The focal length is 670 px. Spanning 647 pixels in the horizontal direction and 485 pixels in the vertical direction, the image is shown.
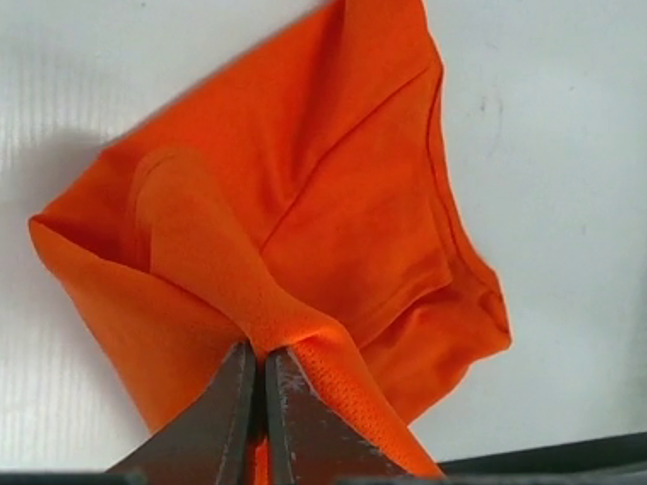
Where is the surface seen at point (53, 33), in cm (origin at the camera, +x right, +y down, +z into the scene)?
(-11.0, -8.5, 26.9)

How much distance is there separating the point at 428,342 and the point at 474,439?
0.104 m

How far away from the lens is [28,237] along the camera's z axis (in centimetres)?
27.4

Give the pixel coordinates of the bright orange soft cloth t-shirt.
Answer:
[298, 201]

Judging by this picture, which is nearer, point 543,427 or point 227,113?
point 227,113

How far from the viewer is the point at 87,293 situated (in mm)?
221

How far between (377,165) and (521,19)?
0.144 metres

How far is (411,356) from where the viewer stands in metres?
0.404

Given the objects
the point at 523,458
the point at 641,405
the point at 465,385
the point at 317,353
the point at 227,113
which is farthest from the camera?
the point at 641,405

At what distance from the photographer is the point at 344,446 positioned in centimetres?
8.7

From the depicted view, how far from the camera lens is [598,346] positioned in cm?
53.5

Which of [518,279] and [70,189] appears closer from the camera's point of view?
[70,189]

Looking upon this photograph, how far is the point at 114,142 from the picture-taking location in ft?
0.952

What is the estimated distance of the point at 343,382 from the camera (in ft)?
0.524

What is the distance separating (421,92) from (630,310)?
0.968ft

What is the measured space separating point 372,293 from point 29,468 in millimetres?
196

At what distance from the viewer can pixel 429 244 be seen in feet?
1.312

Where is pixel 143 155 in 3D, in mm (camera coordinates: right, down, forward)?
(-78, -37, 287)
